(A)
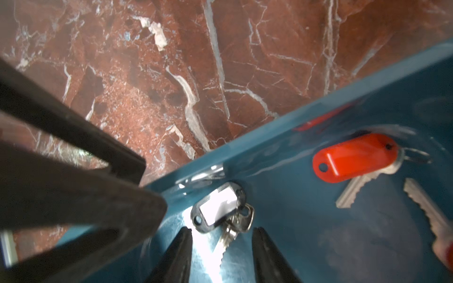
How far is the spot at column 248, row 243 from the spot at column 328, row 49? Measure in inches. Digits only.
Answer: 6
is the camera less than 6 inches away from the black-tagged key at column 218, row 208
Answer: Yes
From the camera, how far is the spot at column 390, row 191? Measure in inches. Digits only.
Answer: 4
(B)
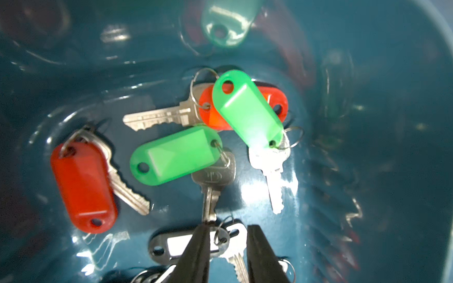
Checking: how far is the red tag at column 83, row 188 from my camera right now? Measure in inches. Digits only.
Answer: 3
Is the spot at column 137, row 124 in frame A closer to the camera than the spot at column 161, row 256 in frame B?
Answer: No
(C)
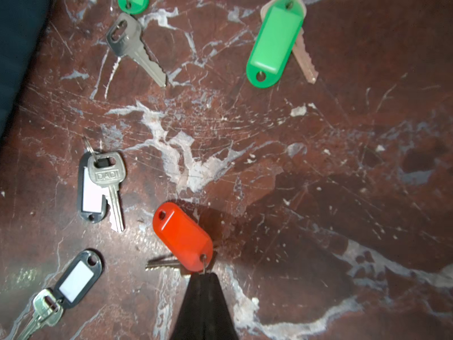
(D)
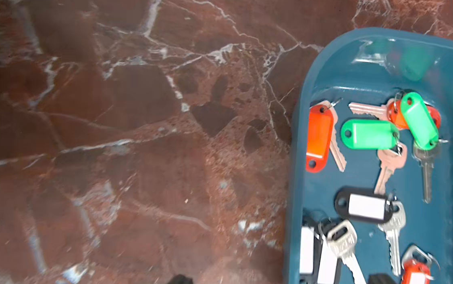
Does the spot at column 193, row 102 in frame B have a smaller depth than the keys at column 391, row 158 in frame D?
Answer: Yes
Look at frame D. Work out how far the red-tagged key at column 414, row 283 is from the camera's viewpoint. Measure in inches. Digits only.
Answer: 8
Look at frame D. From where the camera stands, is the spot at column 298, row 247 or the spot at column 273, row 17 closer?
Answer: spot at column 298, row 247
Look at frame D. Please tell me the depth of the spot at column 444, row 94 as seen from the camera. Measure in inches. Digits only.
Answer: 8
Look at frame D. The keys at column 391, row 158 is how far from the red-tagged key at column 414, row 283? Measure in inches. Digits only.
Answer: 4
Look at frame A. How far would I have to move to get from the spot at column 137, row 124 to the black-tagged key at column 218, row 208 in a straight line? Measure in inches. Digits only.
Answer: 4
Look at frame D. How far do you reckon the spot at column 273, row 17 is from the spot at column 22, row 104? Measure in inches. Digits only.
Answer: 7
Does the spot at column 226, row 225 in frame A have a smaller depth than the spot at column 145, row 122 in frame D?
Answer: Yes
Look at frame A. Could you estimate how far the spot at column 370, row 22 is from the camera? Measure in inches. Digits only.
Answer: 5
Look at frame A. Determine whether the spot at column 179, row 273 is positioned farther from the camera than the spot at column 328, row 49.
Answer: No
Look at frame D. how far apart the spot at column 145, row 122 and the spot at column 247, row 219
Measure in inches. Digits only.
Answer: 4
